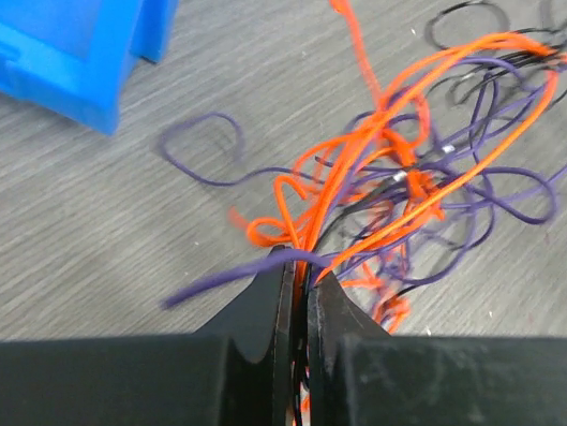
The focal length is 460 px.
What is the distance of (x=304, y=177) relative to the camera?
27.4 cm

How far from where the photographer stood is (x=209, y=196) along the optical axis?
254 mm

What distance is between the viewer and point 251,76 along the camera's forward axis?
0.920 feet

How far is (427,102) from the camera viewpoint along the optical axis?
31.4cm

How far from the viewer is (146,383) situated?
33mm

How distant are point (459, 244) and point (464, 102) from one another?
10.5cm

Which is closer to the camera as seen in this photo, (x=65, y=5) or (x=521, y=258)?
(x=65, y=5)

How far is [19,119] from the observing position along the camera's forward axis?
0.23m

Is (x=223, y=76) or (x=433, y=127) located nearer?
(x=223, y=76)

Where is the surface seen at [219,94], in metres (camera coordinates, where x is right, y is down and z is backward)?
(-0.037, -0.068, -0.271)

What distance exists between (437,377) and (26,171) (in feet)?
0.79

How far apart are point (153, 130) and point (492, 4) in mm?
292

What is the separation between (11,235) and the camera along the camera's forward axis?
0.726 ft

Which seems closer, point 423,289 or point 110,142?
point 110,142

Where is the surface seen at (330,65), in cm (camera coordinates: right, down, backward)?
(3.1, -9.6, -30.0)

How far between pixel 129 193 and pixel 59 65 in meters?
0.07

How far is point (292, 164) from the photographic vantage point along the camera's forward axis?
10.77 inches

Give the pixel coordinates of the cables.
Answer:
(436, 157)
